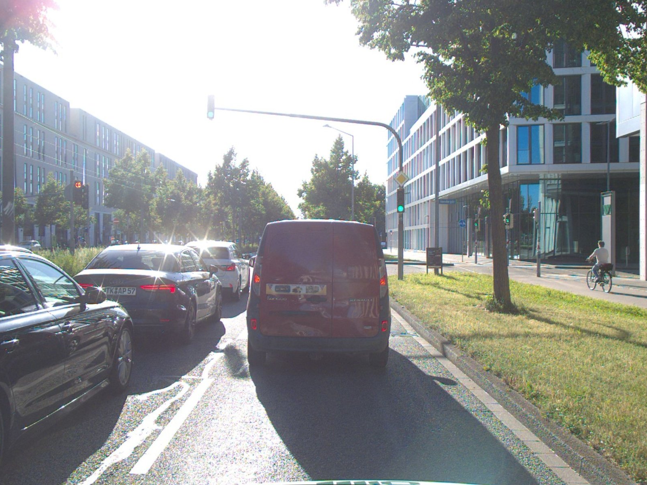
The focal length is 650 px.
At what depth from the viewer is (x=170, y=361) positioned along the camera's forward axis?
8.29 meters

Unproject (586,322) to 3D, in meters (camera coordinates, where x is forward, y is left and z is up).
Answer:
(11.82, -4.80, -1.39)

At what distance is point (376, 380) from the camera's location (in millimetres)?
7293

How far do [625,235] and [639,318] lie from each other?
42.6 m

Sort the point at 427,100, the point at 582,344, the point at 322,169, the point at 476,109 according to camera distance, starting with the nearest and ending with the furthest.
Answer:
the point at 582,344, the point at 476,109, the point at 427,100, the point at 322,169

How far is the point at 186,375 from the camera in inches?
291

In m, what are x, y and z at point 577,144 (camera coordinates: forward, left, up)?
(48.89, -19.17, 7.03)

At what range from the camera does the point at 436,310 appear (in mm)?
12906

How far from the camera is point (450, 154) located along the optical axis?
70261 mm

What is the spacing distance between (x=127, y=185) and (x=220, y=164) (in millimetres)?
9989

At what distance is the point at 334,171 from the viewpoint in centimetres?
6662

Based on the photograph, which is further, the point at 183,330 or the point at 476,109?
the point at 476,109

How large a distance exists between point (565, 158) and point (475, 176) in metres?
11.8

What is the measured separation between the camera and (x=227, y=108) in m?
23.4

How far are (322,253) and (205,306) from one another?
151 inches

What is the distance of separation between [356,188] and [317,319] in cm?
5934

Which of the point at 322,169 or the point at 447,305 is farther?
the point at 322,169

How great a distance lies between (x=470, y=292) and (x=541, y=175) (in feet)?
116

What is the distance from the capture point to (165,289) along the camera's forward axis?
9047mm

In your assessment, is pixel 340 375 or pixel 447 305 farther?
pixel 447 305

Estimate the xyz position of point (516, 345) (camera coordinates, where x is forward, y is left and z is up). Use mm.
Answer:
(8700, -2589, -1317)

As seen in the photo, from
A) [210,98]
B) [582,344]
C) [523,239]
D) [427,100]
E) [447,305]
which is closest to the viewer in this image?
[582,344]

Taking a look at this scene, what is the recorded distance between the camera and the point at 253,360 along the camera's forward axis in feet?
25.9
